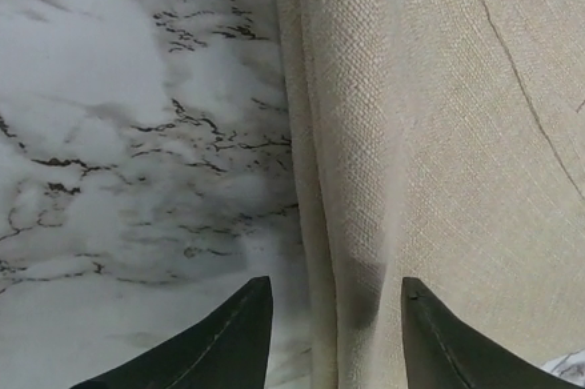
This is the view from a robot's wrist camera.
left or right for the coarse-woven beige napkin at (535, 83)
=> Right.
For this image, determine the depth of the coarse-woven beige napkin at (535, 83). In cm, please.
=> 16.8 centimeters.
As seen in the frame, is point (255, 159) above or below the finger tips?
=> Above.
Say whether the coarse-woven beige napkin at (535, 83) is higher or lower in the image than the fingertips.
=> Higher.
